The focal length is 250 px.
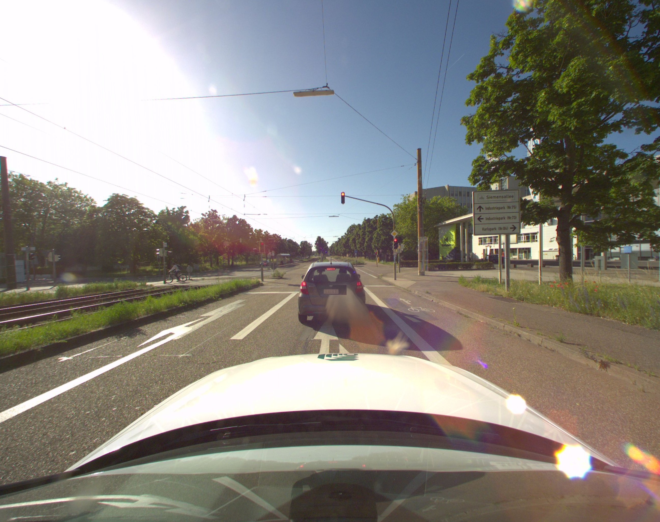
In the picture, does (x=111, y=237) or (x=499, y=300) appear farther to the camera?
(x=111, y=237)

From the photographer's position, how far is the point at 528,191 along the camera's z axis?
9622mm

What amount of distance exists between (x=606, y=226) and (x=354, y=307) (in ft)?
39.3

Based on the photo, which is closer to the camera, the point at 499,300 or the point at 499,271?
the point at 499,300

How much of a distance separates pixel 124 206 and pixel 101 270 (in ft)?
63.7

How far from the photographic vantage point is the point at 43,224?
4096 cm

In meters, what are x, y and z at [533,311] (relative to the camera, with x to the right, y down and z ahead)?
(5.36, 1.38, 6.64)

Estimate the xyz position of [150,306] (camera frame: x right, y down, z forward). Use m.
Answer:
(-5.29, 1.34, 7.10)

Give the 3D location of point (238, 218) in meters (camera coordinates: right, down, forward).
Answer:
(-27.33, -11.35, 69.98)

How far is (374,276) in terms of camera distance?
23.1m

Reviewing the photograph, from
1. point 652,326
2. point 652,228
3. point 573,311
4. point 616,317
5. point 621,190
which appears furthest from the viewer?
point 621,190

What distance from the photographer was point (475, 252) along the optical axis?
261 feet

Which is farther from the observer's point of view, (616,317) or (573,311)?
(573,311)

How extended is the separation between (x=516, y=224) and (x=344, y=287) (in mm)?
8544

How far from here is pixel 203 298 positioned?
366 inches

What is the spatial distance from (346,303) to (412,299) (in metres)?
4.96

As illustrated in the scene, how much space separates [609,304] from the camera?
6132 millimetres

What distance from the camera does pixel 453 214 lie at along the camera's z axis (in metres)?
55.3

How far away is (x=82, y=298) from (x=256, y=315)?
11540 millimetres

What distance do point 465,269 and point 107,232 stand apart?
5027 centimetres

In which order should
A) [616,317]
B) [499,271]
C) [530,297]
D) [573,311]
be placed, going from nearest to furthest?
[616,317] < [573,311] < [530,297] < [499,271]

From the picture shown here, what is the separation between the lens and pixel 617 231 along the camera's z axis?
10007mm

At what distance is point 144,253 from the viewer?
39182 mm
